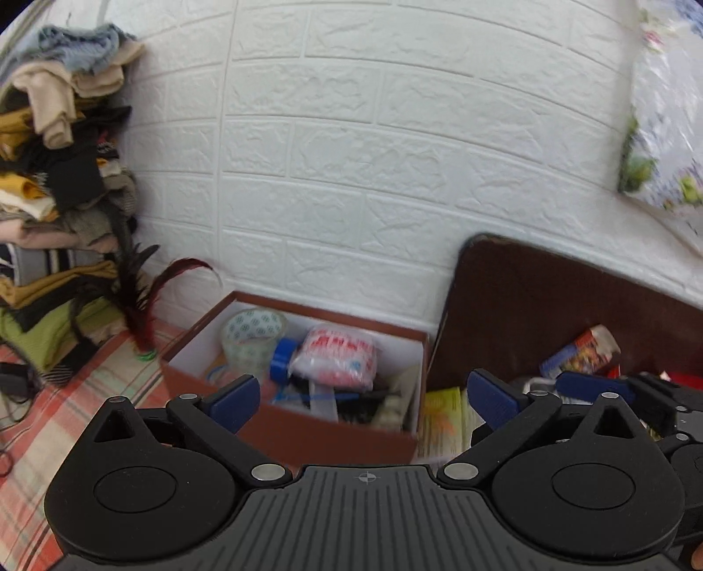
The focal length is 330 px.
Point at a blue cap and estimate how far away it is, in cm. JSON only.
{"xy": [284, 358], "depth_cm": 35.2}
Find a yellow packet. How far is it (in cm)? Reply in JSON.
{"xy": [442, 422], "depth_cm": 37.8}
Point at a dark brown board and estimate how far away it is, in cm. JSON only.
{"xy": [549, 316], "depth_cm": 36.2}
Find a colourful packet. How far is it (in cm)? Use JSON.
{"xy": [580, 352], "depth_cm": 35.4}
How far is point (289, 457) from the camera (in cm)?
32.5
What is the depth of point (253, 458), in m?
0.066
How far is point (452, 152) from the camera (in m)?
0.322
